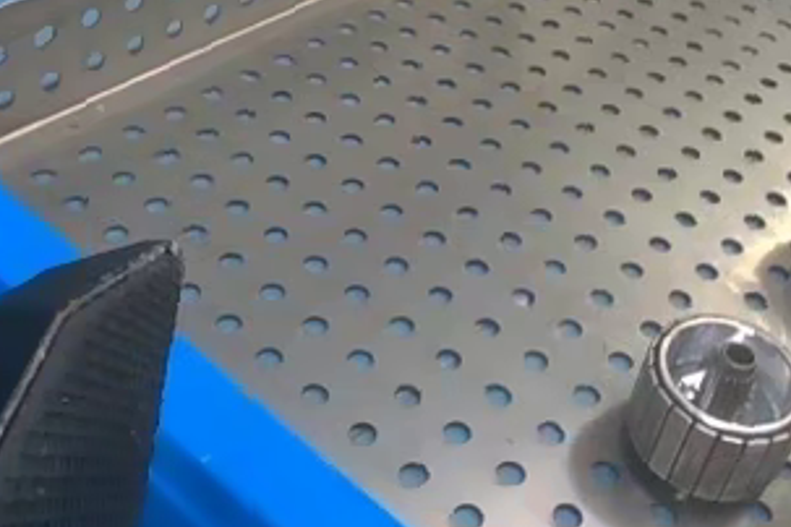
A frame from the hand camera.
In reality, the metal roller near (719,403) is 3.4 cm wide.
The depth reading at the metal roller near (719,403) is 22.1 cm.
